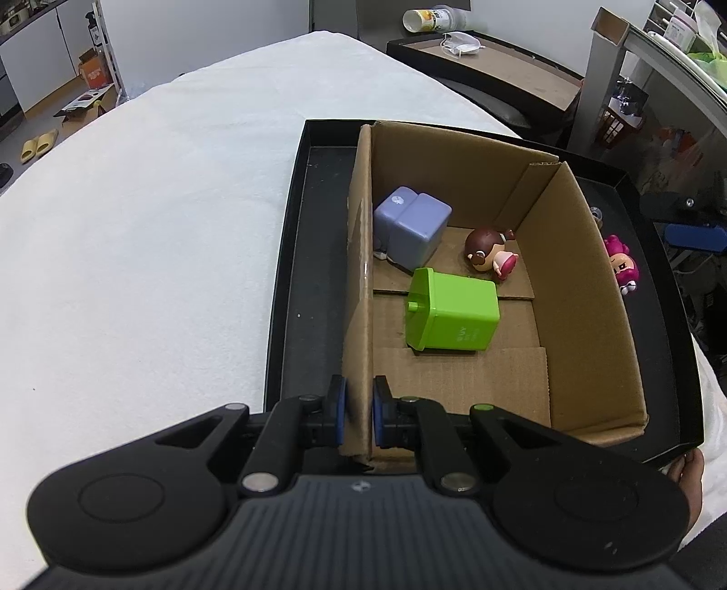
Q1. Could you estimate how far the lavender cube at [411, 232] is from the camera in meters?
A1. 0.215

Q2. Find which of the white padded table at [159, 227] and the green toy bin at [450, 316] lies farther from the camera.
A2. white padded table

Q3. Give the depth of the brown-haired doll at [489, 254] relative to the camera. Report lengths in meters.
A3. 0.236

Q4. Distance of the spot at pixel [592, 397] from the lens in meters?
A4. 0.160

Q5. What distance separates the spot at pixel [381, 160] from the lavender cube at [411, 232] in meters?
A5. 0.056

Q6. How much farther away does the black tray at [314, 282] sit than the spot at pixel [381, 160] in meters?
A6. 0.034

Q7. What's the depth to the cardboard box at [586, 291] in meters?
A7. 0.177

